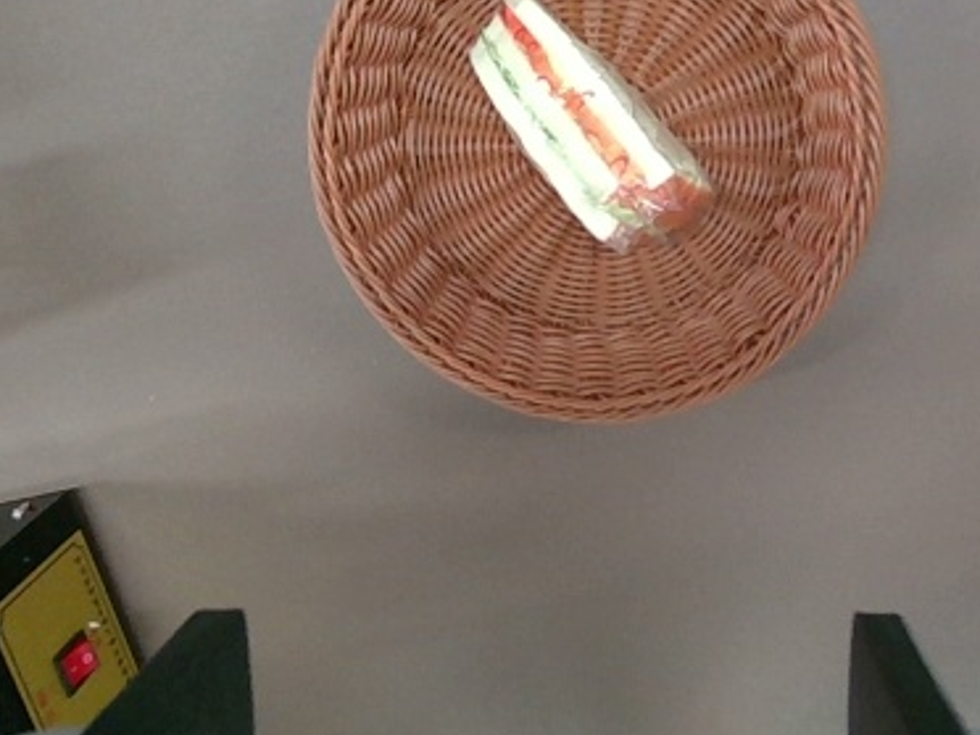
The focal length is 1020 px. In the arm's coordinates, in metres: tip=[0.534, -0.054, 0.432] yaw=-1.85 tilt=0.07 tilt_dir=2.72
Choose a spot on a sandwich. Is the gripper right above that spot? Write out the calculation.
Sandwich: at (583, 127)
Spot straight below the gripper: (615, 218)
Offset right in the picture ~ -0.011 m
Offset up in the picture ~ 0.058 m
Picture right, in the arm's axes = (cos(yaw), sin(yaw)) = (cos(-1.85), sin(-1.85)) = (-0.276, -0.961)
Picture up, in the arm's axes = (-sin(yaw), cos(yaw)) = (0.961, -0.276)
Move = offset right * picture right + offset up * picture up = -0.011 * (-0.276, -0.961) + 0.058 * (0.961, -0.276) = (0.059, -0.005) m
New position = tip + move = (0.534, -0.054) + (0.059, -0.005) = (0.593, -0.059) m
Length of the move = sqrt(0.059**2 + (-0.005)**2) = 0.059 m
Lined up (within 0.02 m)? 0.059 >= 0.02, so no
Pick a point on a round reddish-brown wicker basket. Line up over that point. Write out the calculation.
Round reddish-brown wicker basket: at (407, 222)
Spot straight below the gripper: (615, 218)
Offset right in the picture ~ -0.114 m
Offset up in the picture ~ 0.002 m
Picture right, in the arm's axes = (cos(yaw), sin(yaw)) = (cos(-1.85), sin(-1.85)) = (-0.276, -0.961)
Picture up, in the arm's axes = (-sin(yaw), cos(yaw)) = (0.961, -0.276)
Move = offset right * picture right + offset up * picture up = -0.114 * (-0.276, -0.961) + 0.002 * (0.961, -0.276) = (0.033, 0.109) m
New position = tip + move = (0.534, -0.054) + (0.033, 0.109) = (0.567, 0.055) m
Length of the move = sqrt(0.033**2 + 0.109**2) = 0.114 m
Already lined up (within 0.02 m)? 0.114 >= 0.02, so no
